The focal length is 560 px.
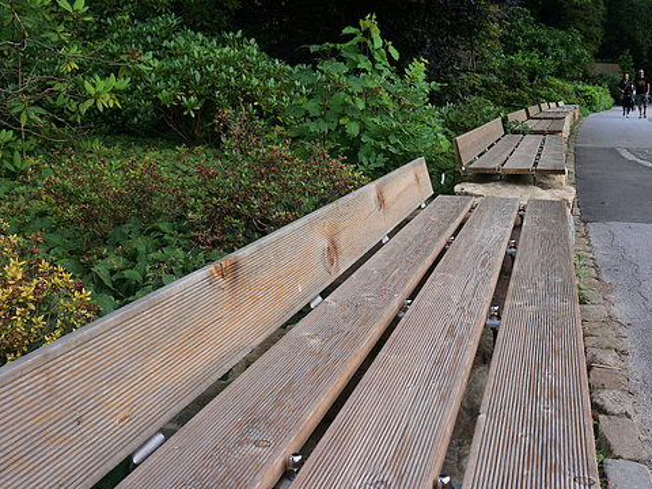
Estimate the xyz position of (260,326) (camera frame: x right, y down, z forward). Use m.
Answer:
(-0.19, 0.24, 1.67)

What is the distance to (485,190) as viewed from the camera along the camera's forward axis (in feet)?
14.2

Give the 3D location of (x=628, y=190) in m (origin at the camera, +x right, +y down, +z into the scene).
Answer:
(3.78, -0.67, 6.81)

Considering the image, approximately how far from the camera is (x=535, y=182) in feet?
15.1

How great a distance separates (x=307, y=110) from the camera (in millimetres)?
4243

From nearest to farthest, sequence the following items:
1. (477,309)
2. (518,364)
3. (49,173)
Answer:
(518,364) → (477,309) → (49,173)

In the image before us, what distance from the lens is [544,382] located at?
1.48 m

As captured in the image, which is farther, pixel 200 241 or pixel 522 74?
pixel 522 74

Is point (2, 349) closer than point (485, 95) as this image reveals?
Yes

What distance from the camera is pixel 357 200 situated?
2474mm

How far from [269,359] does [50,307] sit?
110 cm

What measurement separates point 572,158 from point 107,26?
7.33 meters

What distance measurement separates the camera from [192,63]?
5.10 m

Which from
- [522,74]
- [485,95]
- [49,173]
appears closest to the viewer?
[49,173]

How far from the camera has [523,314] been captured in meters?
1.92

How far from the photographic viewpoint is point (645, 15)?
52177 millimetres

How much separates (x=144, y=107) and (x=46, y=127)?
1.47 m

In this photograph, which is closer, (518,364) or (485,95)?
(518,364)

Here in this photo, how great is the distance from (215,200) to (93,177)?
83 centimetres

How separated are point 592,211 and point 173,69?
448cm

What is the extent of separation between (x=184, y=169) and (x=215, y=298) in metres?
3.38

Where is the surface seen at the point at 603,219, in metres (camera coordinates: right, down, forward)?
(2.82, -0.26, 5.55)

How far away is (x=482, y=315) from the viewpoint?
1861mm
